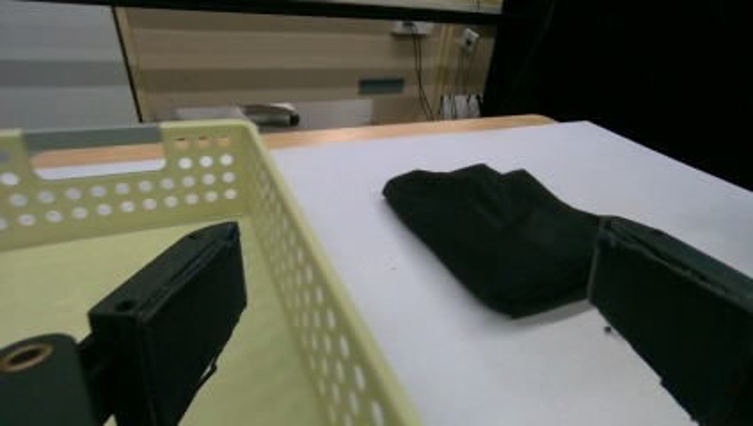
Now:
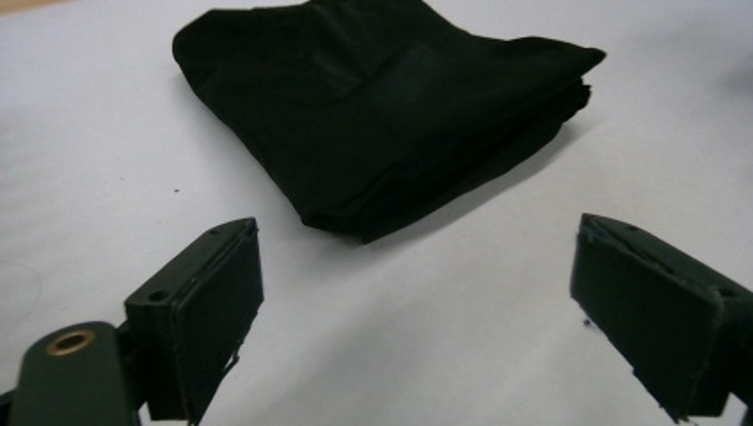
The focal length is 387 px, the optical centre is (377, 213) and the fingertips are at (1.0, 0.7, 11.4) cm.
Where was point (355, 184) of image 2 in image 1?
[521, 279]
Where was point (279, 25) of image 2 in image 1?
[454, 184]
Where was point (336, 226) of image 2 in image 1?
[500, 304]
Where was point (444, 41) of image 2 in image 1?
[556, 209]
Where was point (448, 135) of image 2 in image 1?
[571, 263]
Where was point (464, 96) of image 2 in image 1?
[577, 243]
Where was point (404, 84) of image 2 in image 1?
[537, 231]
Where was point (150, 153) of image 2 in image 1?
[373, 244]
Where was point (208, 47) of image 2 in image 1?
[412, 189]
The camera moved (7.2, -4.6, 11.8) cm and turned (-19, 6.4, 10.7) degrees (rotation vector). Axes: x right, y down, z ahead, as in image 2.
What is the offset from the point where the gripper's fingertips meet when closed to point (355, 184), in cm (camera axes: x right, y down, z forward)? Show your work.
In image 1: (521, 279)
Lens distortion: small
Corrected for the turn = (521, 279) rotated by (19, -6.4, -10.7) degrees = (472, 127)
Parallax in x = 472 - 355 = 117 px
Pixels from centre = 472 - 377 = 95 px
Depth = (focal length * move right - pixels from centre * move ahead) / parallax = (387 * 7.2 - 95 * 11.8) / 117 = (2786.4 - 1121) / 117 = 1665.4 / 117 = 14.2 cm
Right of the camera = (x - centre x) * depth / focal length = (355 - 377) * 14.2 / 387 = -0.8 cm
Down from the camera = (y - centre y) * depth / focal length = (184 - 213) * 14.2 / 387 = -1.1 cm
From the fingertips = (right, down, depth) - fingertips = (-0.8, -1.1, 14.2) - (1.0, 0.7, 11.4) = (-1.8, -1.8, 2.8) cm
If I closed now, would that point be between the fingertips? no
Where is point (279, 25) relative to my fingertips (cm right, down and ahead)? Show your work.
In image 1: (454, 184)
Lens distortion: small
Corrected for the turn = (454, 184) rotated by (19, -6.4, -10.7) degrees = (395, 37)
Parallax in x = 395 - 279 = 116 px
Pixels from centre = 395 - 377 = 18 px
Depth = (focal length * move right - pixels from centre * move ahead) / parallax = (387 * 7.2 - 18 * 11.8) / 116 = (2786.4 - 212.4) / 116 = 2574 / 116 = 22.2 cm
Right of the camera = (x - centre x) * depth / focal length = (279 - 377) * 22.2 / 387 = -5.6 cm
Down from the camera = (y - centre y) * depth / focal length = (25 - 213) * 22.2 / 387 = -10.8 cm
From the fingertips = (right, down, depth) - fingertips = (-5.6, -10.8, 22.2) - (1.0, 0.7, 11.4) = (-6.6, -11.5, 10.8) cm
If I closed now, would that point be between the fingertips? no
